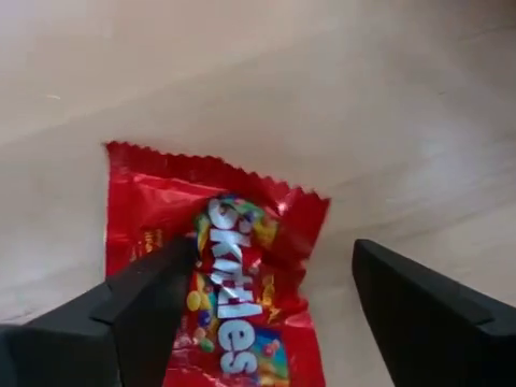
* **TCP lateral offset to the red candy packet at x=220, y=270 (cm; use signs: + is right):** -1.6
